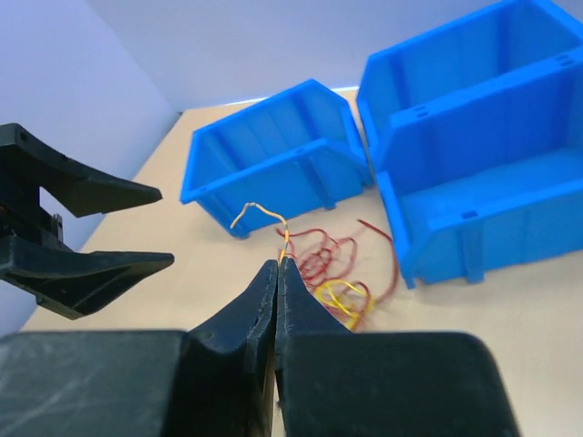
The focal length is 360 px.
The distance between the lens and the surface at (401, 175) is 16.9 inches.
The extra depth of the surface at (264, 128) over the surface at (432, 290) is 7.1 inches.
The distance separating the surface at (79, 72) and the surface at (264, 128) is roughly 18.1 inches.
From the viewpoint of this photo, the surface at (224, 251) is 21.1 inches away.
